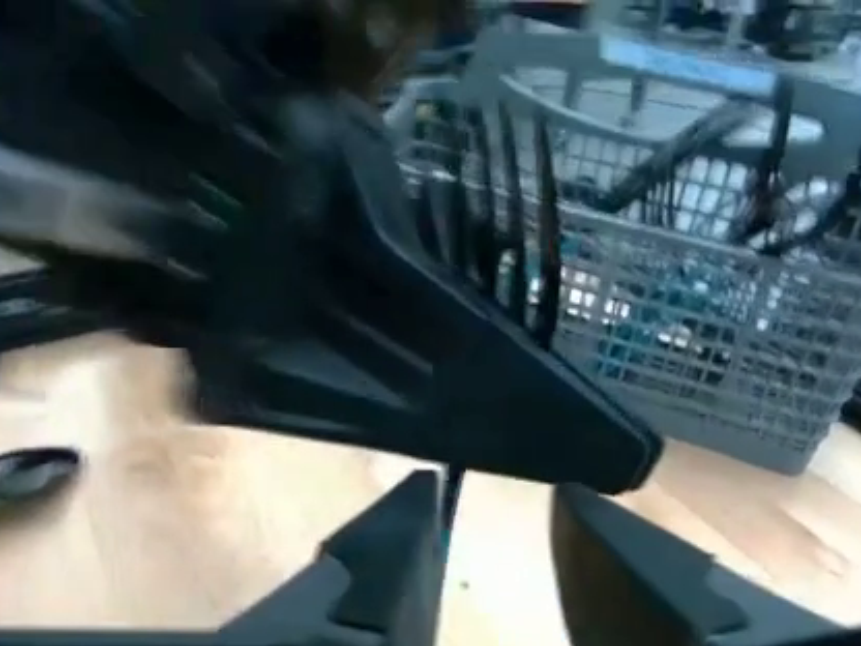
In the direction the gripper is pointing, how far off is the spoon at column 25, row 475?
20.6 cm
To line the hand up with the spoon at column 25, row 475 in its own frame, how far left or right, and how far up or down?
22.2 cm to the left, 11.1 cm down
